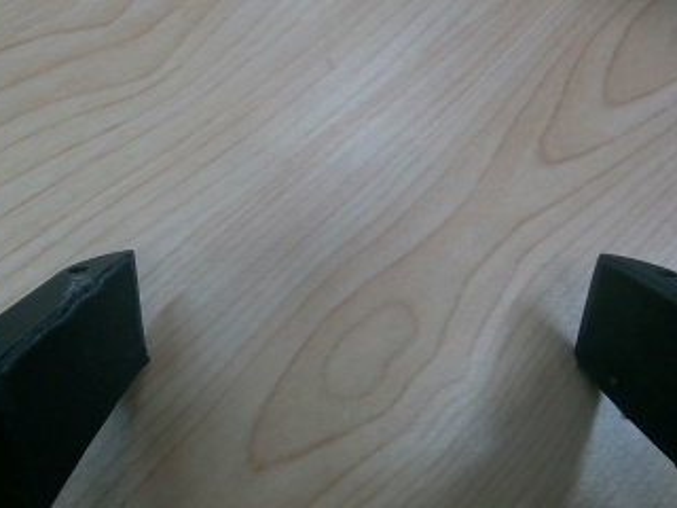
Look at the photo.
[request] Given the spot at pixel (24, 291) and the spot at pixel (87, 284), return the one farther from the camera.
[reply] The spot at pixel (24, 291), by depth.
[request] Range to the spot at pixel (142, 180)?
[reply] Roughly 11.1 cm from the viewpoint.
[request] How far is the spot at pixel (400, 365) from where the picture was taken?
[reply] Looks like 9.6 cm.
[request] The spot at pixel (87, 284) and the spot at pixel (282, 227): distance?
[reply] Best guess: 4.7 cm.
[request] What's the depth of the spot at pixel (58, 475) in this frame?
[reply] Roughly 6.2 cm.
